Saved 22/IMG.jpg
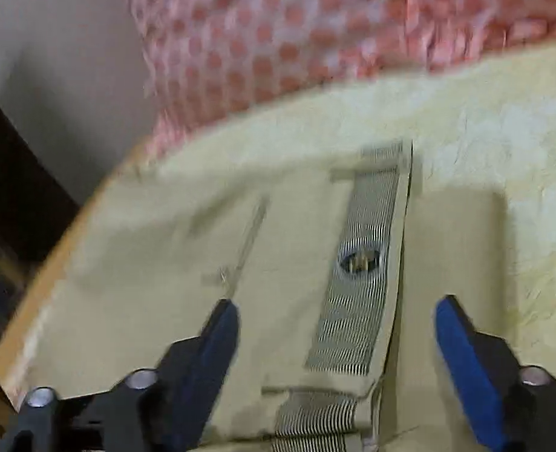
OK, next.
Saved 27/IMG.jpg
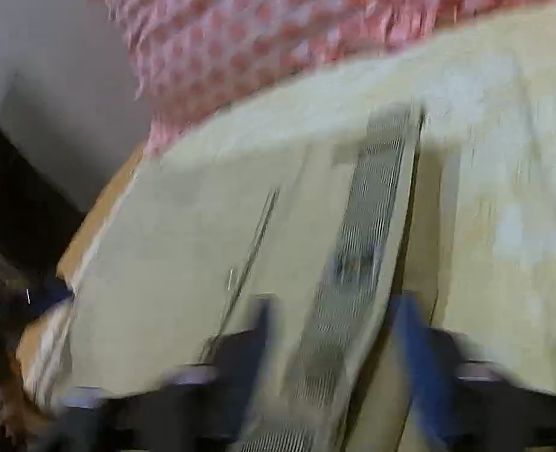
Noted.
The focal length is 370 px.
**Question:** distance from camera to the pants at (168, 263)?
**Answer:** approximately 28.2 centimetres

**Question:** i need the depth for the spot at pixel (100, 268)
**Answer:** approximately 38.5 centimetres

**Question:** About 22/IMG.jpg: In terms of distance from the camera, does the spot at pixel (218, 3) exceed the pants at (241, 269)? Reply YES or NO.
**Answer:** YES

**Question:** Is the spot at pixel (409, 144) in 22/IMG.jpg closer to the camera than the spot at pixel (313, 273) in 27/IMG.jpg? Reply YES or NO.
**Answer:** NO

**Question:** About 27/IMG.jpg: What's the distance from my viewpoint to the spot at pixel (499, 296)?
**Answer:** approximately 12.1 centimetres

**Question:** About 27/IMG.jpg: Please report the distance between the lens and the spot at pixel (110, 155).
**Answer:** approximately 92.5 centimetres

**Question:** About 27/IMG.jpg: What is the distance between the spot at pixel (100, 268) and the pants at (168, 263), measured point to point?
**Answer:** approximately 15.7 centimetres

